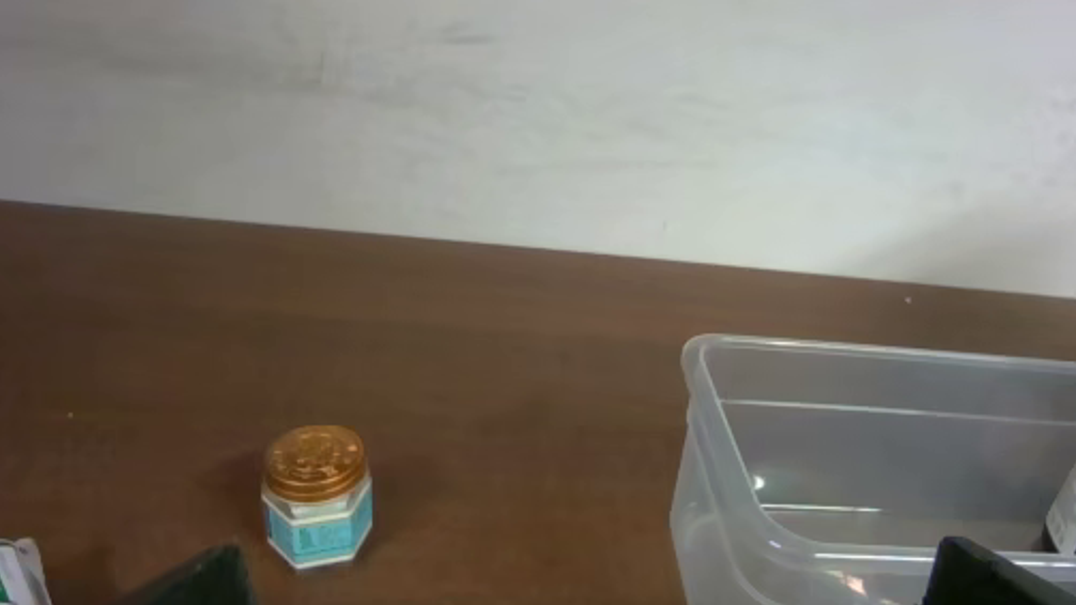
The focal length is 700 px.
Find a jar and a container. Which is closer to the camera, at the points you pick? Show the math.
Jar: at (317, 479), depth ≈ 27.6 cm
Container: at (867, 450), depth ≈ 35.0 cm
Depths: 27.6 < 35.0
Closer to the camera: jar
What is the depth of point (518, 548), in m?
0.323
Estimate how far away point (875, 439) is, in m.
0.346
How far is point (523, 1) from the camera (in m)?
0.532
